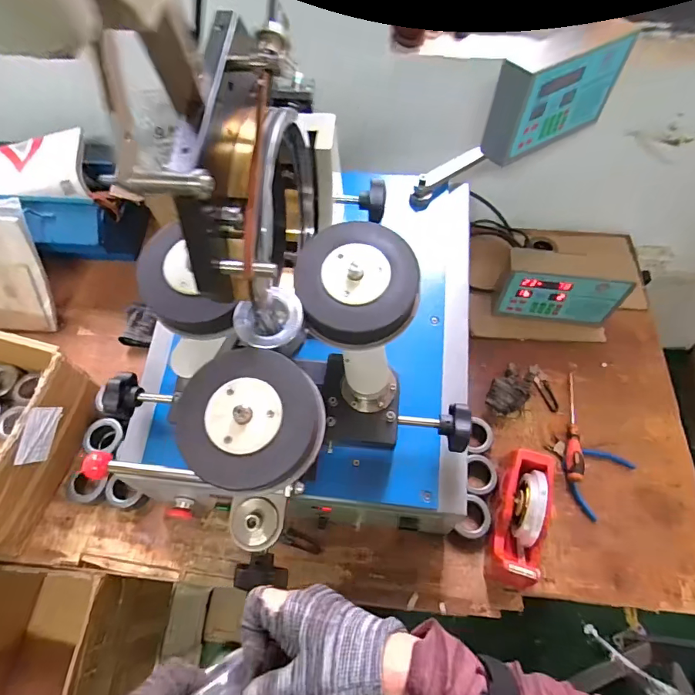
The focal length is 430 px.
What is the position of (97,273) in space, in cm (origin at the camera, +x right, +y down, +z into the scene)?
(-58.2, -17.3, 101.1)

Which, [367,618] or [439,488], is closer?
[367,618]

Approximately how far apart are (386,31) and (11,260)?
82.8 centimetres

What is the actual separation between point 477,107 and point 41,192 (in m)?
0.883

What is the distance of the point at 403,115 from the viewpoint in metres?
0.832

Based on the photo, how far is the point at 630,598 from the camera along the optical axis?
0.682 m

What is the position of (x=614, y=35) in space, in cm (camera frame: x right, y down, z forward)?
(38.4, -44.8, 62.4)

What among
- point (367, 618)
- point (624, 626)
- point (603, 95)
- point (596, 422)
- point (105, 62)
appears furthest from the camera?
point (624, 626)

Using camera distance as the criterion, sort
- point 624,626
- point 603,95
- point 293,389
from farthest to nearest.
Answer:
point 624,626, point 603,95, point 293,389

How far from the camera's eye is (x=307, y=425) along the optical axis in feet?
1.332

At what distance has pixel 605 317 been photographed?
2.828ft

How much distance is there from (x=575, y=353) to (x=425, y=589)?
549 mm

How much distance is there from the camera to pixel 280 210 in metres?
0.585

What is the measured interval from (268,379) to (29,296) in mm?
769

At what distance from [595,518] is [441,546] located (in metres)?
0.265

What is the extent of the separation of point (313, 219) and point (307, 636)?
19.19 inches

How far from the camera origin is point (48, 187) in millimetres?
899

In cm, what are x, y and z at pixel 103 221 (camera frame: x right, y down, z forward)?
(-49.8, -25.7, 88.6)

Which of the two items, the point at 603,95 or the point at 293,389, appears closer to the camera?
the point at 293,389

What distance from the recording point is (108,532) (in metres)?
0.752

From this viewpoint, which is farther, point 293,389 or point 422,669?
point 293,389

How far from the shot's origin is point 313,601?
318 millimetres

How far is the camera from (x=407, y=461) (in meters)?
0.600
